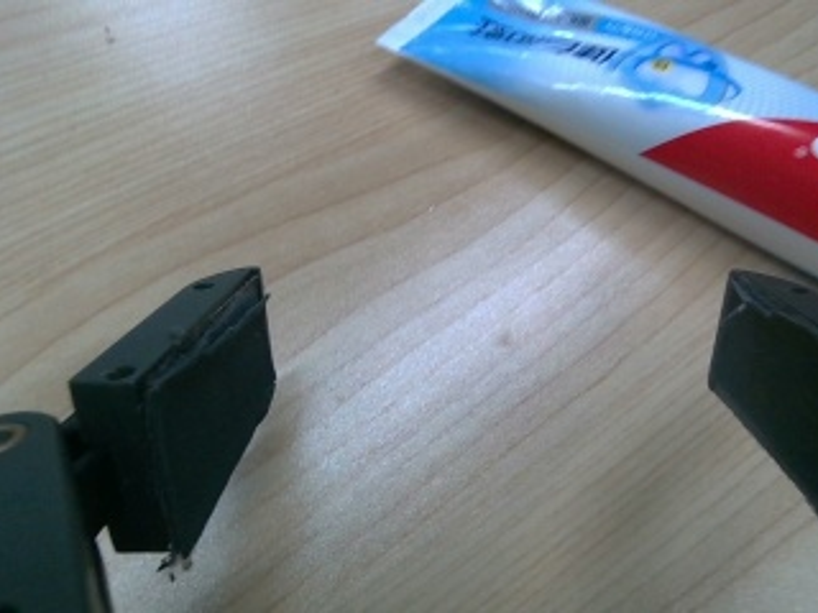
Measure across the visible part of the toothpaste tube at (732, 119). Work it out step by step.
Real span: about 3.8 cm
Endpoints: (687, 206), (759, 68)
Span in the image = sqrt((759 - 687)^2 + (206 - 68)^2) = 156 px
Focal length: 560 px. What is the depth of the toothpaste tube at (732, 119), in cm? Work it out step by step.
Depth = focal length * real span / span in the image = 560 * 3.8 / 156 = 13.6 cm
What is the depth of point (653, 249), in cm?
14.4
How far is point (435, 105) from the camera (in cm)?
15.7
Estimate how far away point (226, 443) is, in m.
0.080
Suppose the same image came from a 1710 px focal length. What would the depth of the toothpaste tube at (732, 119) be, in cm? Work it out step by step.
Depth = focal length * real span / span in the image = 1710 * 3.8 / 156 = 41.7 cm
